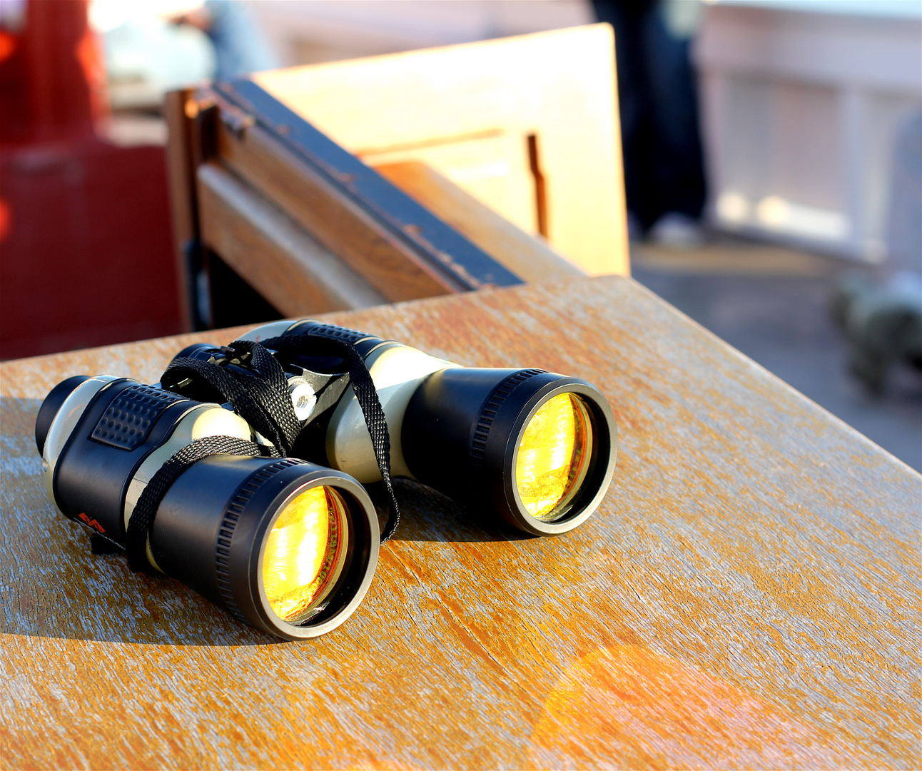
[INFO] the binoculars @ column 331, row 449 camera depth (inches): 24.3
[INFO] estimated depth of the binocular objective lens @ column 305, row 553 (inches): 22.0
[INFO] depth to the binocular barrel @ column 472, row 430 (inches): 23.4
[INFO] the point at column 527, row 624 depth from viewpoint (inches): 22.5
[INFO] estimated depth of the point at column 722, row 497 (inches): 25.4
